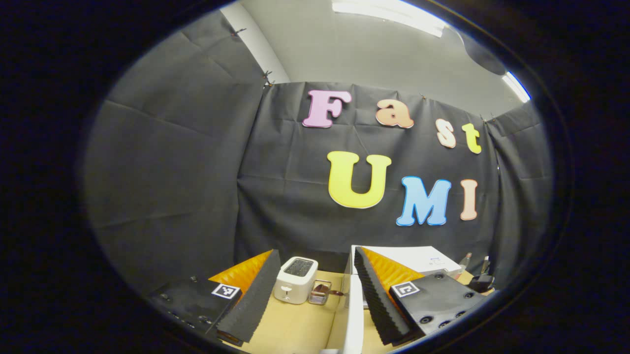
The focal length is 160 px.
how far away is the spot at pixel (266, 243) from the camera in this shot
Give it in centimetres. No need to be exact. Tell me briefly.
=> About 78 centimeters from the camera.
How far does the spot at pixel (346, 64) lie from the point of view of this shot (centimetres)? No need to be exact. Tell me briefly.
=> Depth: 158 centimeters.
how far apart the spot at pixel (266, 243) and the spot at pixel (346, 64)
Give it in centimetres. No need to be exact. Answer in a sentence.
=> It comes to 247 centimeters.
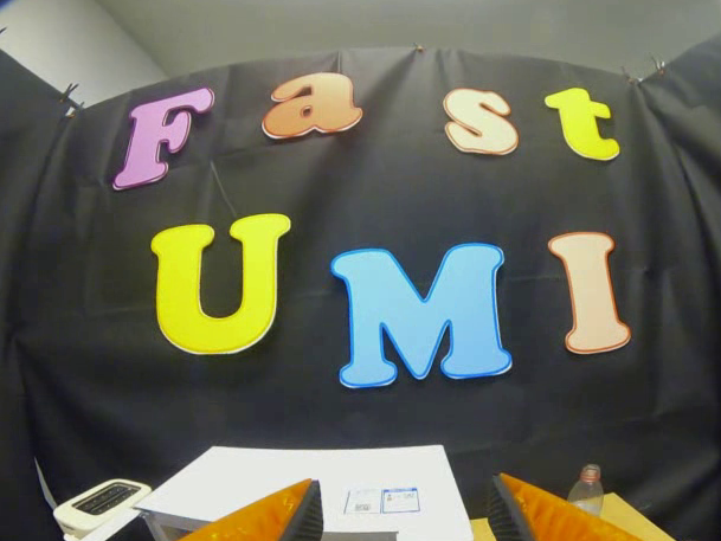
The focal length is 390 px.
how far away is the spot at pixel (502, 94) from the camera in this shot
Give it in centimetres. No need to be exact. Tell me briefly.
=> About 88 centimeters from the camera.
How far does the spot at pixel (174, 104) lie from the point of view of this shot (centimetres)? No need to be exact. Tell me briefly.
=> Depth: 83 centimeters.
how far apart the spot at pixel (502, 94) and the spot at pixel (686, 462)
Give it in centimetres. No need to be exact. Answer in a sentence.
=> It comes to 121 centimeters.
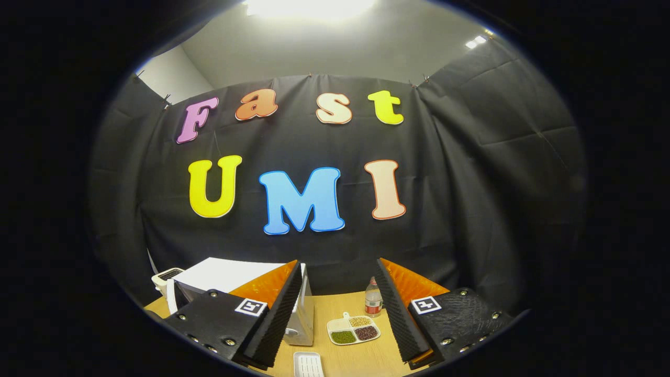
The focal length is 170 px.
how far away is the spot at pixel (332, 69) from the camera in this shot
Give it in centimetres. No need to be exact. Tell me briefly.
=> About 85 centimeters from the camera.
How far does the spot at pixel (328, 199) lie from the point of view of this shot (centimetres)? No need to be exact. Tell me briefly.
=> Depth: 74 centimeters.
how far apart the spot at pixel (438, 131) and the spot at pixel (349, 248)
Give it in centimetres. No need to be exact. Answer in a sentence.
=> It comes to 89 centimeters.
